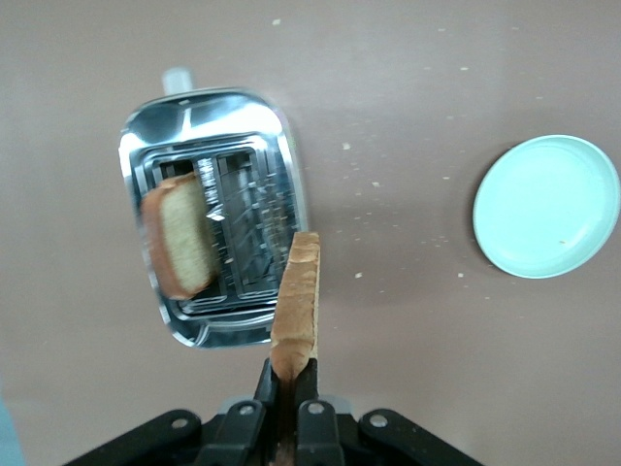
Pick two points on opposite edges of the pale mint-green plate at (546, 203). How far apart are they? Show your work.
True size ≈ 19.9 cm
Opposite edges: (546, 136), (546, 277)
Size in pixels = 277 − 136 = 141 px
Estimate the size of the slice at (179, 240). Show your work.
True size ≈ 10.7 cm
Opposite edges: (166, 178), (192, 296)
Size in pixels = √((192 − 166)² + (296 − 178)²) = 121 px
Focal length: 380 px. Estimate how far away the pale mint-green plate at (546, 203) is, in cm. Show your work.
Depth = focal length × true size ÷ size in pixels = 380 × 19.9 ÷ 141 = 53.6 cm
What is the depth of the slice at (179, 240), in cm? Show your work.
Depth = focal length × true size ÷ size in pixels = 380 × 10.7 ÷ 121 = 33.6 cm
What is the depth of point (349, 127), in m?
0.50
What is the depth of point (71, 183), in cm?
51.7
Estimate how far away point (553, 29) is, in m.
0.48
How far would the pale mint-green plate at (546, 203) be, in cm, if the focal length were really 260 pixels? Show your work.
Depth = focal length × true size ÷ size in pixels = 260 × 19.9 ÷ 141 = 36.7 cm
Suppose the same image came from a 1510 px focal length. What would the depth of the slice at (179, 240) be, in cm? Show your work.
Depth = focal length × true size ÷ size in pixels = 1510 × 10.7 ÷ 121 = 133.5 cm
